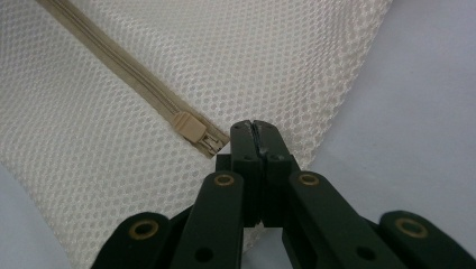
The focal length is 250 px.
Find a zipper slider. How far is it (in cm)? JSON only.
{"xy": [189, 127], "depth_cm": 9.8}
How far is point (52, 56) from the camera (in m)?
0.13
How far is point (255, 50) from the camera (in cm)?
11.8
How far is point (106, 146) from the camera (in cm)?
10.1
